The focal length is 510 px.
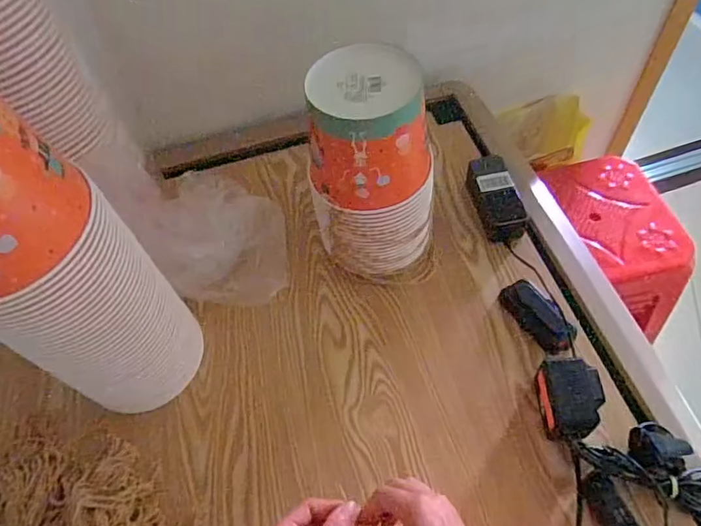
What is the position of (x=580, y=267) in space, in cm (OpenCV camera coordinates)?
(32.4, 0.6, 72.0)

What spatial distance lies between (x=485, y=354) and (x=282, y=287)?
29.2 centimetres

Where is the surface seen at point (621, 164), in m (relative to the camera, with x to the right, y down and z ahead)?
(0.543, -0.197, 1.027)

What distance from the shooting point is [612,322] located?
2.194 ft

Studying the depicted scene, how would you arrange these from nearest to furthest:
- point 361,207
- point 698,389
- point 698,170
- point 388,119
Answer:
point 388,119 < point 361,207 < point 698,389 < point 698,170

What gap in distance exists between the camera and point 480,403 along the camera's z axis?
2.052 feet

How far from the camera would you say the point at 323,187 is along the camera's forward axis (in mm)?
610

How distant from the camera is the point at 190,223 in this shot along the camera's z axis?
0.69m

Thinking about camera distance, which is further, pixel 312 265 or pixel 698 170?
pixel 698 170

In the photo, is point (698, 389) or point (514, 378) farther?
point (698, 389)

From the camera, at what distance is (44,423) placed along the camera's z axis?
649 mm

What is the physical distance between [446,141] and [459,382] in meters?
0.43

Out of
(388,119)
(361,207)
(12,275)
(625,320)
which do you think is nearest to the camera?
(12,275)

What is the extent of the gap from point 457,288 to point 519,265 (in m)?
0.09

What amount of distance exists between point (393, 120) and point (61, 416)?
552mm

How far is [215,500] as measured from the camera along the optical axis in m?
0.59

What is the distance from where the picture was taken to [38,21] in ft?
1.74

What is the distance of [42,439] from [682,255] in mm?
1037

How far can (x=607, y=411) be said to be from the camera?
23.23 inches

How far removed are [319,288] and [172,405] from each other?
0.804ft

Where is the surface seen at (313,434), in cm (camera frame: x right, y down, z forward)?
(-4.5, 20.8, 62.2)

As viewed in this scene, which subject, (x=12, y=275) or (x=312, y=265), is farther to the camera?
(x=312, y=265)

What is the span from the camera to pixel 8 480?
0.59 metres
